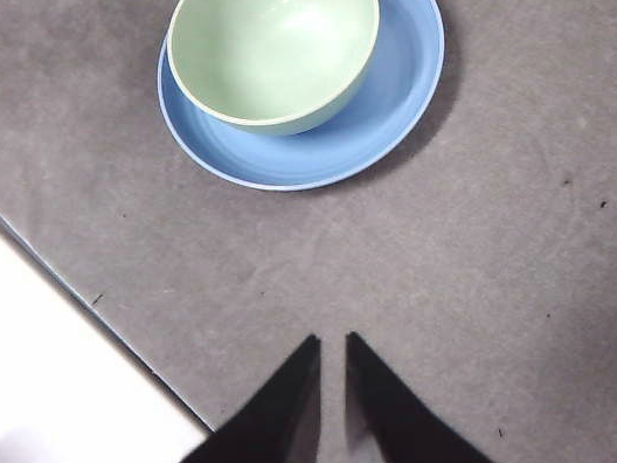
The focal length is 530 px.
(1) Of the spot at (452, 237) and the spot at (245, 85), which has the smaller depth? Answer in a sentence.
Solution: Looking at the spot at (452, 237) and the spot at (245, 85), what sits nearer the lens is the spot at (452, 237).
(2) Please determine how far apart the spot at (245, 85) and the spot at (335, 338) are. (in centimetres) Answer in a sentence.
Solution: The vector from the spot at (245, 85) to the spot at (335, 338) has a length of 18.8 cm.
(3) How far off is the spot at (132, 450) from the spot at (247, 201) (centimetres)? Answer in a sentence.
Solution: The distance from the spot at (247, 201) to the spot at (132, 450) is 17.1 cm.
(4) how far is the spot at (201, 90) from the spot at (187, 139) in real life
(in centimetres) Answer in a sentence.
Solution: Measured point to point, the spot at (187, 139) and the spot at (201, 90) are 3.7 cm apart.
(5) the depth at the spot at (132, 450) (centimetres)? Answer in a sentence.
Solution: Along the camera's viewing axis, the spot at (132, 450) is 33.0 cm out.
